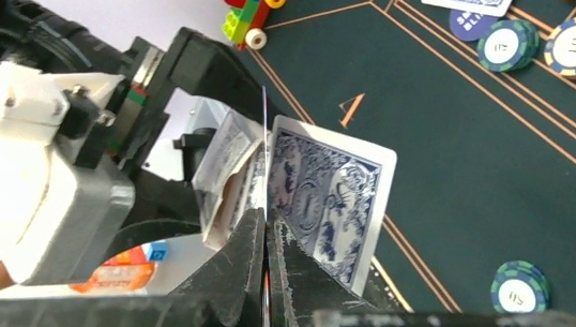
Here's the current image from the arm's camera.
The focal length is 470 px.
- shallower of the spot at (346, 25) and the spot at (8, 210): the spot at (8, 210)
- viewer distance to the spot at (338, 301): 7.9cm
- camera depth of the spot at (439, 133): 42.1cm
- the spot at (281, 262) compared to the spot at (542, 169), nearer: the spot at (281, 262)
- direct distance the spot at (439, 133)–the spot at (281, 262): 35.5cm
